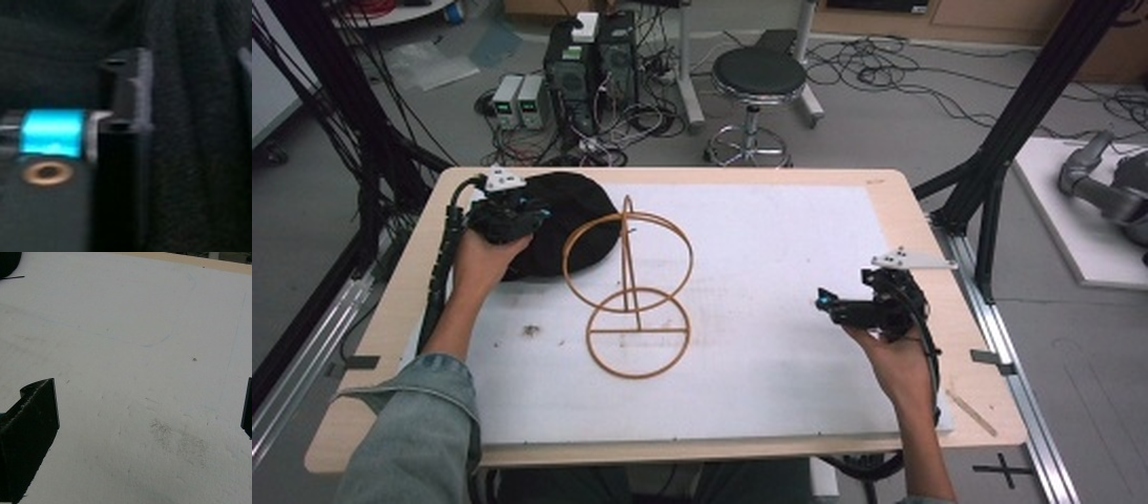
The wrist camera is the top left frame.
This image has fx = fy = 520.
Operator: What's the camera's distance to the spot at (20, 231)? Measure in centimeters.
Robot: ~6.0 cm
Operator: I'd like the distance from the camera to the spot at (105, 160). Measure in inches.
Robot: ~3.1 in
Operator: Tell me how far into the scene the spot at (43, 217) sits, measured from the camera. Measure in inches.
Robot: ~2.4 in
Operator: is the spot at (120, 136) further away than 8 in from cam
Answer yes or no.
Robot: No
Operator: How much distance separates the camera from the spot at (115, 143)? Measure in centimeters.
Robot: ~7.8 cm
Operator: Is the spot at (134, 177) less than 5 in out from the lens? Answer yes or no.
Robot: Yes
